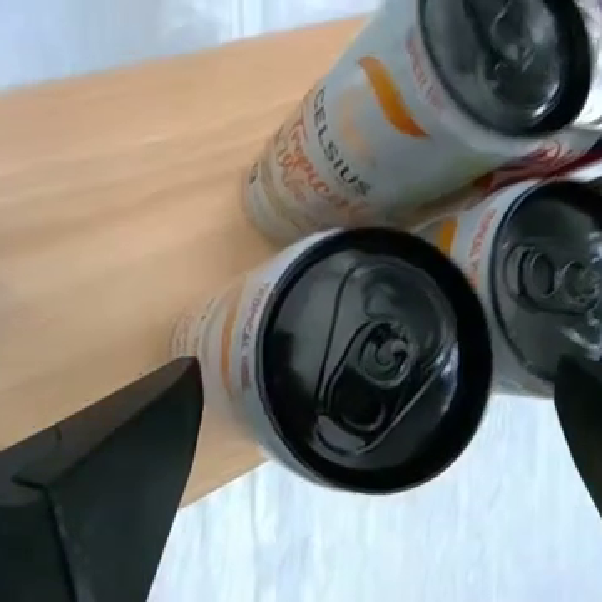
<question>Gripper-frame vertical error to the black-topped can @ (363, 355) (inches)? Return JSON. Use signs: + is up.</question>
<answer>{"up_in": 0.2}</answer>
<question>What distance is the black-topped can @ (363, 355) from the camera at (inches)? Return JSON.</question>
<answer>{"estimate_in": 4.4}</answer>
